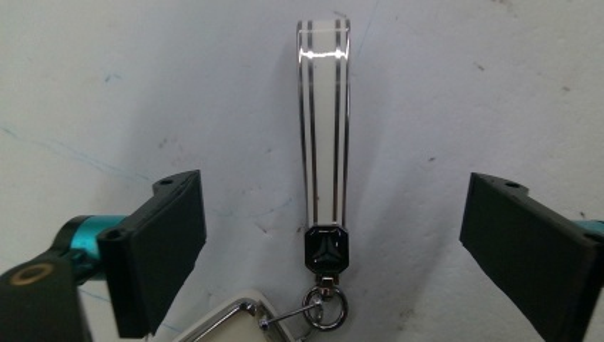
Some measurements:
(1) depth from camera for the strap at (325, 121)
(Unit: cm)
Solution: 10.5 cm
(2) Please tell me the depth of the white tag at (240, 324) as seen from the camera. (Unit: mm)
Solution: 104 mm
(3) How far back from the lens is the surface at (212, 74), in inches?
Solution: 4.5 in
